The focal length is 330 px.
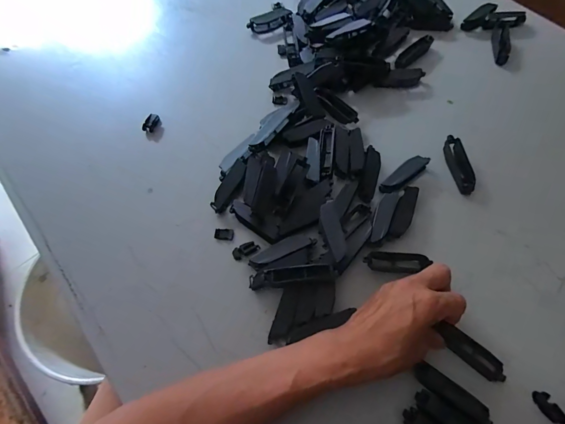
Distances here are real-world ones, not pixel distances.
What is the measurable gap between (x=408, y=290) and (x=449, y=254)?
0.119 m

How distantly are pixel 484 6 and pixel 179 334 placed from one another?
658 millimetres

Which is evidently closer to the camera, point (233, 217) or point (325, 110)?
point (233, 217)

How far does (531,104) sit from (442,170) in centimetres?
18.4

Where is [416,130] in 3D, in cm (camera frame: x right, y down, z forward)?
(17.8, -10.8, 44.1)

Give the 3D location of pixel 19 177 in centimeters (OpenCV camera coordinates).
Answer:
(-31.8, -4.1, 40.1)

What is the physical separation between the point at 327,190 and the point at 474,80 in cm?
29.8

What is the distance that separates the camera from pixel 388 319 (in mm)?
280

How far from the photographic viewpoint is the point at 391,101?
1.545ft

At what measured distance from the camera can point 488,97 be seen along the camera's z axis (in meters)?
0.470

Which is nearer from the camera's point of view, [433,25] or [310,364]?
[310,364]

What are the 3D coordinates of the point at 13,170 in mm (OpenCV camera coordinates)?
(-319, -49, 393)

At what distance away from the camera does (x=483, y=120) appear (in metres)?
0.450

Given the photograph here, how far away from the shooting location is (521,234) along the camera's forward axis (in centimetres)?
38.3

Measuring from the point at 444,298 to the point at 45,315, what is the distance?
2.270ft

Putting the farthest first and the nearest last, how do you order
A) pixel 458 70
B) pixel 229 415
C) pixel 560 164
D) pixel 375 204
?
pixel 458 70
pixel 560 164
pixel 375 204
pixel 229 415

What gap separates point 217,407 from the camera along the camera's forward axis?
10.14 inches

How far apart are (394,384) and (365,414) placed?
0.037m

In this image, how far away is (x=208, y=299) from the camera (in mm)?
363

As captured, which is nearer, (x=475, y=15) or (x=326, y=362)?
(x=326, y=362)

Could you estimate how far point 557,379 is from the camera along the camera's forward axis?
314 millimetres

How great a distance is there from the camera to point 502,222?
1.278 ft

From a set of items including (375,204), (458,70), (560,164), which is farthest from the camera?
(458,70)
